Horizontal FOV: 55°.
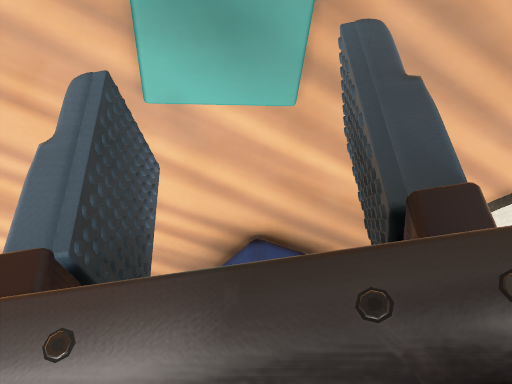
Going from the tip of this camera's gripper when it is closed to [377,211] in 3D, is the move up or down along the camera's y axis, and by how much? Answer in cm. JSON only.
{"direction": "down", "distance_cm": 2.7}

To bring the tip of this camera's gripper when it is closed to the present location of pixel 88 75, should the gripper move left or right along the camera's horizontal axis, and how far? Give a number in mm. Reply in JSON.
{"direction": "left", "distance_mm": 35}

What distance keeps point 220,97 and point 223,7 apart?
38 mm

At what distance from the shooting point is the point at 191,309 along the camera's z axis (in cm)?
6.7

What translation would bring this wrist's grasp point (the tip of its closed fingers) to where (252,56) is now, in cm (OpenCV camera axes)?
(0.4, -2.5, 4.5)

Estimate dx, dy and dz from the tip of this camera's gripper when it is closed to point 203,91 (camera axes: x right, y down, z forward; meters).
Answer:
(-0.015, -0.015, 0.056)

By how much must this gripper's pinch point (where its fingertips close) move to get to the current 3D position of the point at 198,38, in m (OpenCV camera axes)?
(-0.015, -0.030, 0.038)

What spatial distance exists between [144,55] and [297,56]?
0.178 ft

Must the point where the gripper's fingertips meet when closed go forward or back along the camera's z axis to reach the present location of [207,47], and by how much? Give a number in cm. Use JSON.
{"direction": "forward", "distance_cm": 4.1}

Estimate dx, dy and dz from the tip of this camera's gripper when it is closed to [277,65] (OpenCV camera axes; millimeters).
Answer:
(13, -23, 49)

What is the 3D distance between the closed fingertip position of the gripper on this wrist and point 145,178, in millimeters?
32

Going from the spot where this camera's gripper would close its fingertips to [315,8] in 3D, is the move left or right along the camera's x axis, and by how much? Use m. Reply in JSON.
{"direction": "right", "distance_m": 0.025}

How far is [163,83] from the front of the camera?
0.596ft

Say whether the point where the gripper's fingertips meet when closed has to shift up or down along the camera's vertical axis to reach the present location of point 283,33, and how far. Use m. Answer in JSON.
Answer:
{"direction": "up", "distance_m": 0.031}

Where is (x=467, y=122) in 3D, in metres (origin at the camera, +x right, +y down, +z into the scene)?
(0.092, -0.030, 0.212)

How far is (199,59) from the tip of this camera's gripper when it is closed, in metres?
0.053

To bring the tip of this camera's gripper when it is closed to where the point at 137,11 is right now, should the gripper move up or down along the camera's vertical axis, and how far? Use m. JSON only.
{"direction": "up", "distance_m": 0.035}

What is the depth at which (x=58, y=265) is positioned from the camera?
0.087 metres

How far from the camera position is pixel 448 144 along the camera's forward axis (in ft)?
0.276

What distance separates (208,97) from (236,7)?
3.9 centimetres
